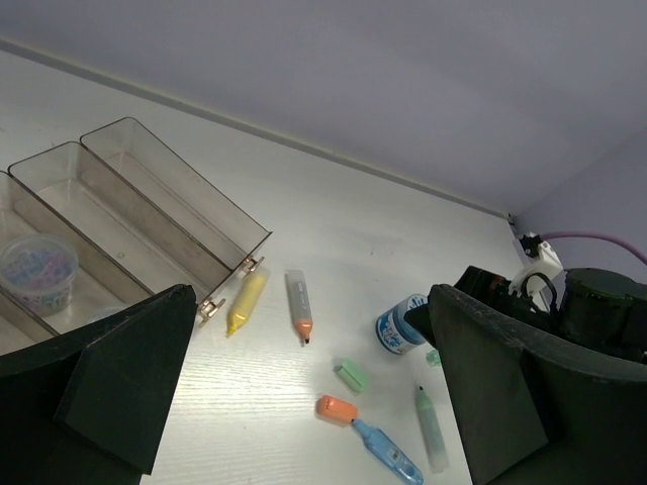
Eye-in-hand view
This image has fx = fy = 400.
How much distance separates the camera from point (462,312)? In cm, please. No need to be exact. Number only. 12
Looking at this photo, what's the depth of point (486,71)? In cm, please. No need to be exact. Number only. 66
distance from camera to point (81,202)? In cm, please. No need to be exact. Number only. 45
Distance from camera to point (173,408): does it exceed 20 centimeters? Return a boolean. true
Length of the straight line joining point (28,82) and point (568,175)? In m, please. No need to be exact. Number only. 1.02
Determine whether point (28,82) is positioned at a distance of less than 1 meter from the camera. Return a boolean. true
